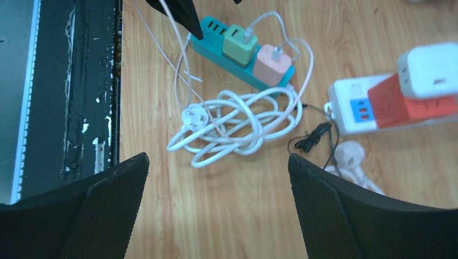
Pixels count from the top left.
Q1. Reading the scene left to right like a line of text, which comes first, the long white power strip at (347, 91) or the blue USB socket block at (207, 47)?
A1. the blue USB socket block

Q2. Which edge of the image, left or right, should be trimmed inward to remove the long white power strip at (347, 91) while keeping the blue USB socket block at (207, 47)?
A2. right

